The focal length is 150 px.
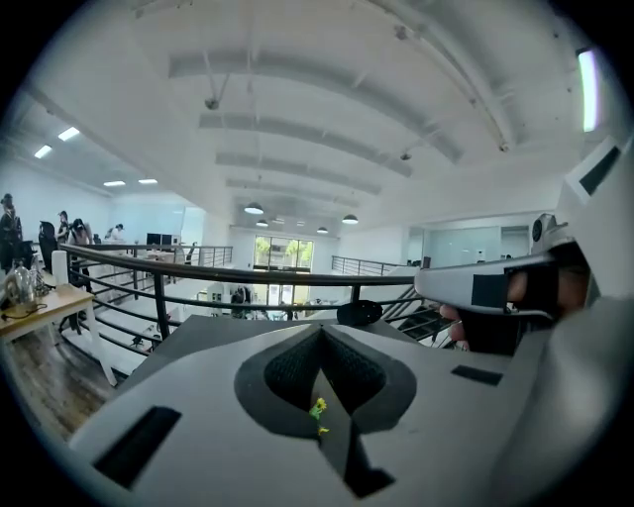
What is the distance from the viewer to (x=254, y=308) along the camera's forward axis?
35.04 inches

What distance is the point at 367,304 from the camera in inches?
37.19

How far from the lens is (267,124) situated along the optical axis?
2.388m

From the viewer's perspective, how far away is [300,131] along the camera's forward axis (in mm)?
2613

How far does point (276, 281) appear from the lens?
918mm

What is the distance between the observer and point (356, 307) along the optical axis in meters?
0.935

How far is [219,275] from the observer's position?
0.798 metres

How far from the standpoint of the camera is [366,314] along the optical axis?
35.80 inches

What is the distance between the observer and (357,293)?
1.091 metres
